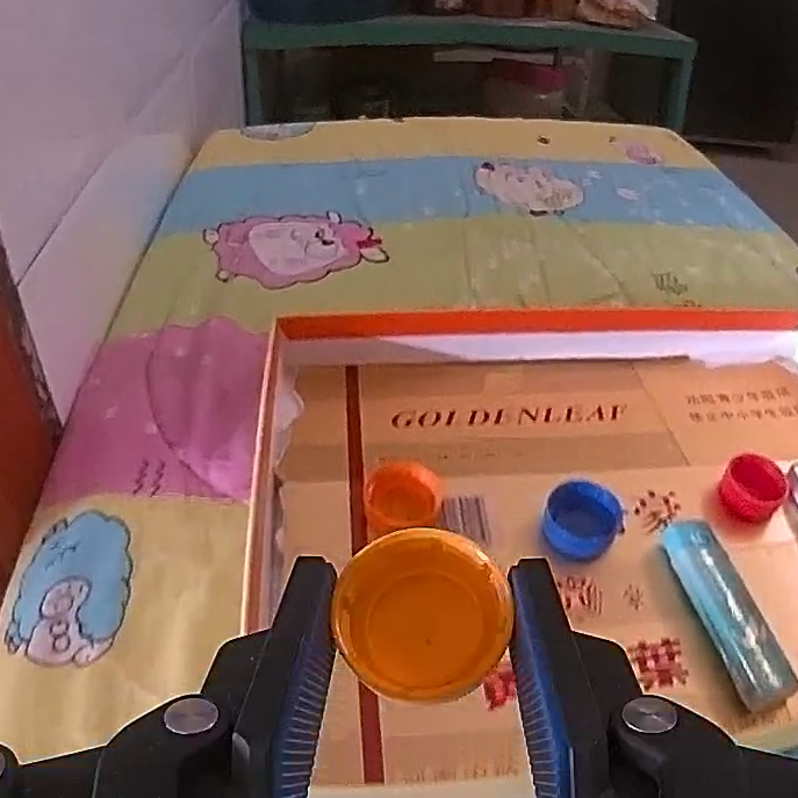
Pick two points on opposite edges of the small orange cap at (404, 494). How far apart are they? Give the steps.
Real span ≈ 3.1 cm
Opposite edges: (363, 503), (441, 488)
Span in the image = √((441 - 363)² + (503 - 488)²) = 79 px
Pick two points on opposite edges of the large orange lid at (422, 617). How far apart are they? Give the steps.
Real span ≈ 3.0 cm
Opposite edges: (422, 527), (422, 703)
Span in the image = 703 - 527 = 176 px
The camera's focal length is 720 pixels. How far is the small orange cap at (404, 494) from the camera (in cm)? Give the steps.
Distance = focal length · real span / span in the image = 720 · 3.1 / 79 = 28.3 cm
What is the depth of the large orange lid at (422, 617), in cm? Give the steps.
Distance = focal length · real span / span in the image = 720 · 3.0 / 176 = 12.3 cm
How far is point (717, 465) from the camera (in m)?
0.31
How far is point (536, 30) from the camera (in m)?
1.12
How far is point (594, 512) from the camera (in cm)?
28.1
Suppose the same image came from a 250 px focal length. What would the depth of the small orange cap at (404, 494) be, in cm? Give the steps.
Distance = focal length · real span / span in the image = 250 · 3.1 / 79 = 9.8 cm
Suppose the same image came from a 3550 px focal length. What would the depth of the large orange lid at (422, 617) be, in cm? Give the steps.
Distance = focal length · real span / span in the image = 3550 · 3.0 / 176 = 60.5 cm
